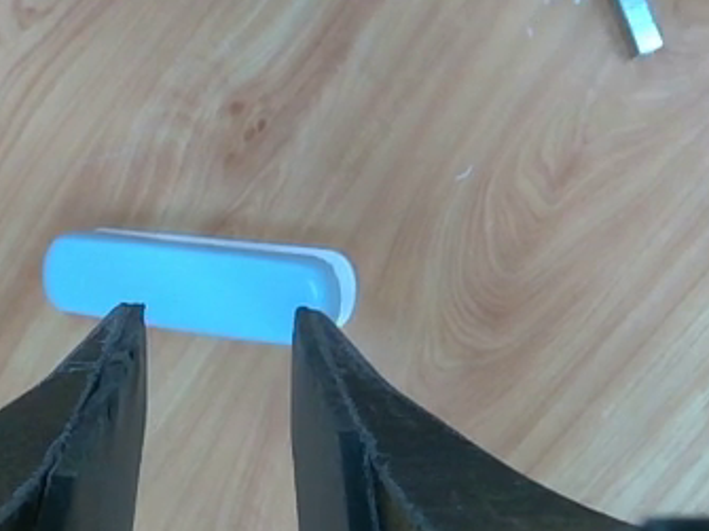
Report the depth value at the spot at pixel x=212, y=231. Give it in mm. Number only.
338
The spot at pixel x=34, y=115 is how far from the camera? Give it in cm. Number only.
34.3
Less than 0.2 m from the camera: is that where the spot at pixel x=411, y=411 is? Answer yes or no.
Yes.
